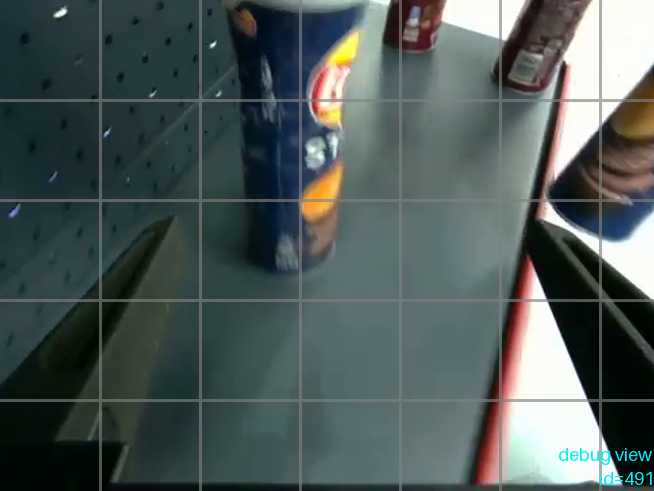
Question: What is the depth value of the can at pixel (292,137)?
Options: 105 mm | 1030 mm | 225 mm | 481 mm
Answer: 225 mm

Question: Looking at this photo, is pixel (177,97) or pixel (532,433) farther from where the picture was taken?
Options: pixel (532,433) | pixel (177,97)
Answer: pixel (177,97)

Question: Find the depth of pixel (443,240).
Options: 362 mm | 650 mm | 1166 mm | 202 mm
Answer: 362 mm

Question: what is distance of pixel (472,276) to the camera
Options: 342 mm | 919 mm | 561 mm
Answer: 342 mm

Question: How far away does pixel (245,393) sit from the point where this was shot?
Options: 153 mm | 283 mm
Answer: 283 mm

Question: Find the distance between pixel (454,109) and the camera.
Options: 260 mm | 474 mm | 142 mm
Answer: 474 mm

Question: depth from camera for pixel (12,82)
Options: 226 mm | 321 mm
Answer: 226 mm

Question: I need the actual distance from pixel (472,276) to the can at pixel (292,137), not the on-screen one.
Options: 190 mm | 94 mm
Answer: 190 mm

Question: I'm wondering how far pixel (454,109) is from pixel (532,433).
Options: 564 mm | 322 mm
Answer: 322 mm

